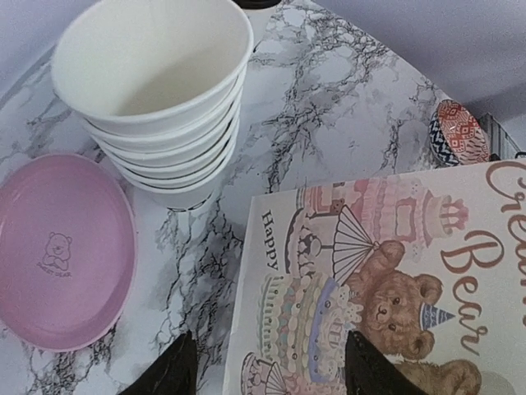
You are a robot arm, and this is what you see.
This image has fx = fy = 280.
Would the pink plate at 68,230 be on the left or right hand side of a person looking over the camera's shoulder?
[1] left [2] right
1
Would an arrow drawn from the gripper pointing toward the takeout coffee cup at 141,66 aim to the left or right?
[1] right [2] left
2
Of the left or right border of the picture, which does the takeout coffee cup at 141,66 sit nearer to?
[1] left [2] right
1
